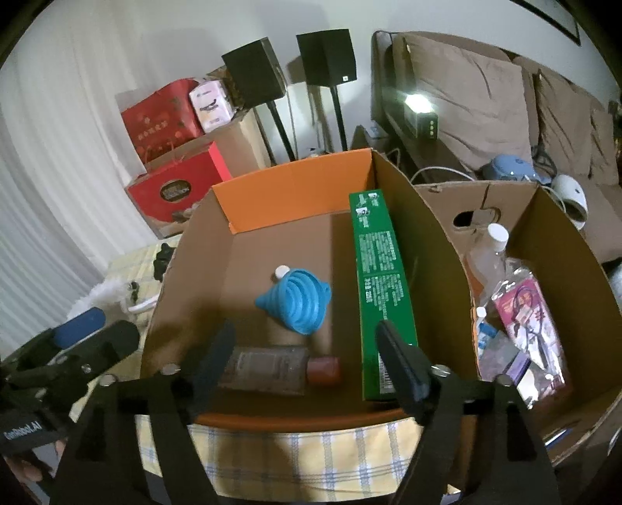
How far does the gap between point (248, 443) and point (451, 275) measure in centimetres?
23.2

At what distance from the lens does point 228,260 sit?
339 millimetres

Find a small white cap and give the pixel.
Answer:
(281, 271)

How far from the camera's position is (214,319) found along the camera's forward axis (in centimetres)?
27.2

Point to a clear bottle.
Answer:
[488,253]

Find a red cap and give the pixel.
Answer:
(323, 371)

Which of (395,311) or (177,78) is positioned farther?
(177,78)

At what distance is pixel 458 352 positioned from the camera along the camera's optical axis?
0.442 ft

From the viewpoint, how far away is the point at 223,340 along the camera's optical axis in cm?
9.4

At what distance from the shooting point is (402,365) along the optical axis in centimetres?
7.7

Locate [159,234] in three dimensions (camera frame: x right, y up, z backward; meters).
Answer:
(-0.518, 0.087, -0.740)

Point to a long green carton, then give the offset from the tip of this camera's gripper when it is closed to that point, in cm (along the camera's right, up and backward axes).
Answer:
[379,288], offset (6.0, 1.2, -6.0)

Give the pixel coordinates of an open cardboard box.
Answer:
[187, 256]

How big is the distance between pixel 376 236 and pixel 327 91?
914mm

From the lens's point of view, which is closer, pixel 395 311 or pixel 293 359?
pixel 395 311

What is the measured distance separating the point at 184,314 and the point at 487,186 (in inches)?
16.49

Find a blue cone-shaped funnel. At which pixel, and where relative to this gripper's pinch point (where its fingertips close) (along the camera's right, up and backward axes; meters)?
(299, 301), offset (-0.006, -0.003, -0.089)

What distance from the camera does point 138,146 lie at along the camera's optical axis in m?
0.570

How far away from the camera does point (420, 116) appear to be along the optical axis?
17.72 inches

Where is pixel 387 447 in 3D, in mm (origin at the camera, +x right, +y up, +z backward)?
(70, -160, -147)

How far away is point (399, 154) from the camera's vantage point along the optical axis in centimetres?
65.4

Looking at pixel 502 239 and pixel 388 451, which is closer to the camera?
pixel 388 451

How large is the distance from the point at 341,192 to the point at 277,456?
1.079 ft
